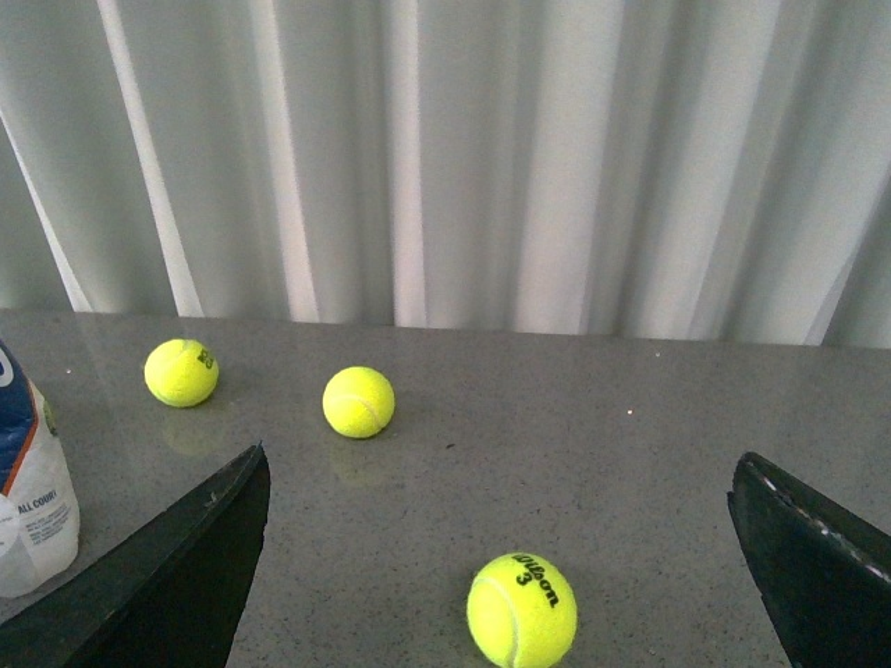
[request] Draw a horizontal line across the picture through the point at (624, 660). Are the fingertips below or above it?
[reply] above
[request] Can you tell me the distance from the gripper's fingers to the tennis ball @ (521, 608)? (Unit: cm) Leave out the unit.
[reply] 25.7
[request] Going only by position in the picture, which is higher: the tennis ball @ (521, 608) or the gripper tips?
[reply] the gripper tips
